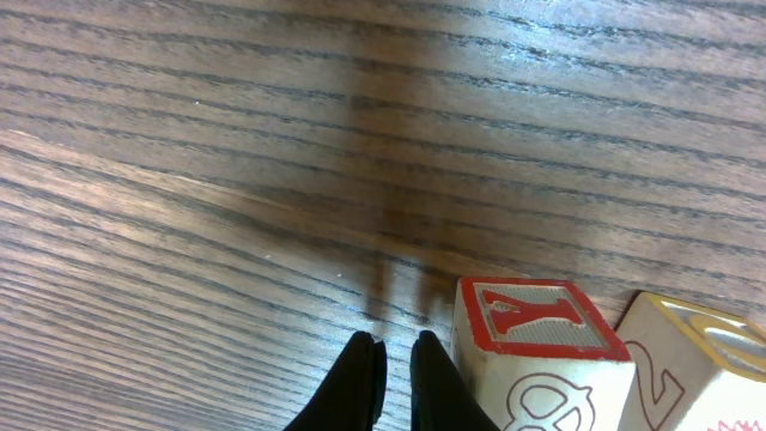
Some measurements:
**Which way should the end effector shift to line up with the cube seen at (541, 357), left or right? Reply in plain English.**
Looks like right.

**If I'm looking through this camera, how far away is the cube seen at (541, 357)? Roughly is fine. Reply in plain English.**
Somewhere near 3 inches.

